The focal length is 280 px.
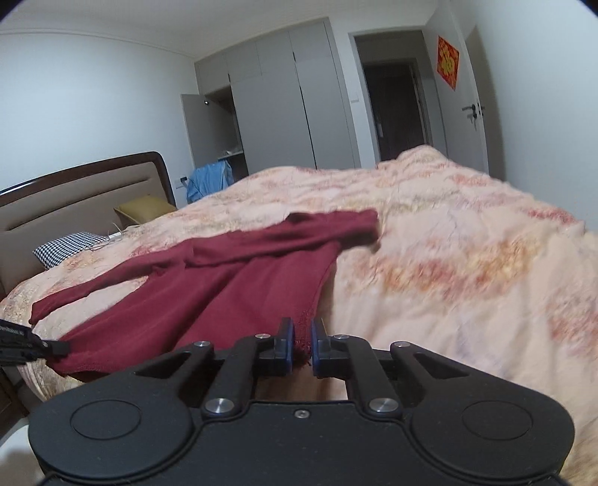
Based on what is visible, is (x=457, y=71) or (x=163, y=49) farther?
(x=163, y=49)

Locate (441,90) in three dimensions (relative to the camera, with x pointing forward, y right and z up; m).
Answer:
(2.220, 1.423, 1.706)

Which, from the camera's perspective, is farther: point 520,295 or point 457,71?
point 457,71

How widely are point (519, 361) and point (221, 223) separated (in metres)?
0.82

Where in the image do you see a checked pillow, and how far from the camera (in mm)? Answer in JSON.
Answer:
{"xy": [71, 247], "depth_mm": 1078}

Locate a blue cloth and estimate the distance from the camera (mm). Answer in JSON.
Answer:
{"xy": [209, 180], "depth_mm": 2797}

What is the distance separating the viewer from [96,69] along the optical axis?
155.7cm

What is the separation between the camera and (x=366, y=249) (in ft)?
1.42

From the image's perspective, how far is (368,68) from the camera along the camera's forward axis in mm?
3543

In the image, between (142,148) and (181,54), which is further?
(181,54)

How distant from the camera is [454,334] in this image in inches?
8.82

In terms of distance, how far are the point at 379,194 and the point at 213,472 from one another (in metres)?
0.80

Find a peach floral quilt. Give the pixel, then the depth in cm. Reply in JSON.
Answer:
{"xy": [467, 262], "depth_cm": 32.2}

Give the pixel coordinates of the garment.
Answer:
(243, 284)

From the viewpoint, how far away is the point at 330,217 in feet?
1.91

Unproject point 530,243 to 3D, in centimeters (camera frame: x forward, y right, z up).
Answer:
(29.1, 31.8, 2.0)

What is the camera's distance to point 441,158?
3.748ft

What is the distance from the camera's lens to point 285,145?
296.6 centimetres

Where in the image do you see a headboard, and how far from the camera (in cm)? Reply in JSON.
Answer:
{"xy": [75, 194], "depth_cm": 139.8}

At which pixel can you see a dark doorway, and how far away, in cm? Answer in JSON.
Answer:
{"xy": [396, 108], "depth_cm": 379.9}

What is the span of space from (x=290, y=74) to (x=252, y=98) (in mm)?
527

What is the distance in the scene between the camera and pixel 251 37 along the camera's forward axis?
254.5 cm

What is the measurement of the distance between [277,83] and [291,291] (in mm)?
3128
